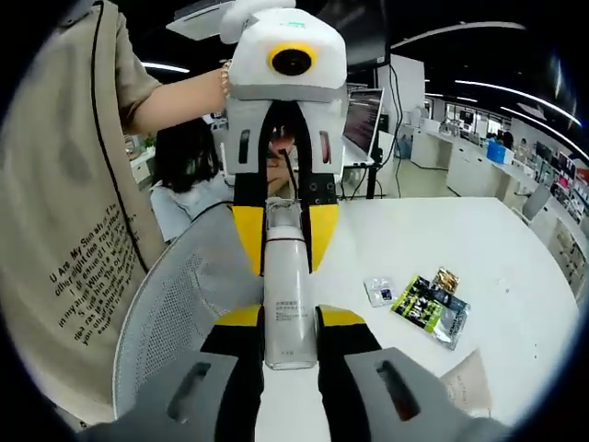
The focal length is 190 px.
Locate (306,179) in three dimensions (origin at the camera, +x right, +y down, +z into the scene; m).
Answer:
(0.009, -0.029, 0.131)

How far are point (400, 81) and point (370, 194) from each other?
3899 millimetres

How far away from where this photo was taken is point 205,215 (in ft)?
1.035

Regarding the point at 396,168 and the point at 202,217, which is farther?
the point at 396,168

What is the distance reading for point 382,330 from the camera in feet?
0.864

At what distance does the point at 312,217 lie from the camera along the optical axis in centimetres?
12.7

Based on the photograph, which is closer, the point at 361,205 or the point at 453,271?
the point at 453,271

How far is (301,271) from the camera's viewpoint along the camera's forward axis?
0.112 metres

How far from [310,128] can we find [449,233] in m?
0.563

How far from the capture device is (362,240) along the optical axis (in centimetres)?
46.1

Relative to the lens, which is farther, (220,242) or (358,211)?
(358,211)

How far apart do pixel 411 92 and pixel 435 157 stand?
1.536m

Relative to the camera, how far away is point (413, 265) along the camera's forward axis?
0.370m

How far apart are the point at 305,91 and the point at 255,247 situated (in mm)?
110

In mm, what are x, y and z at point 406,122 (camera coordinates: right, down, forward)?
(2250, -1942, 3002)

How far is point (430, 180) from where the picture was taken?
7.833 ft

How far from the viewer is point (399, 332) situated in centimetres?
25.1

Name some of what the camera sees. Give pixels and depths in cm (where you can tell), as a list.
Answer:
- mesh chair (175, 313)
- monitor (362, 115): 58.8 cm
- small sachet (378, 291): 33.2 cm
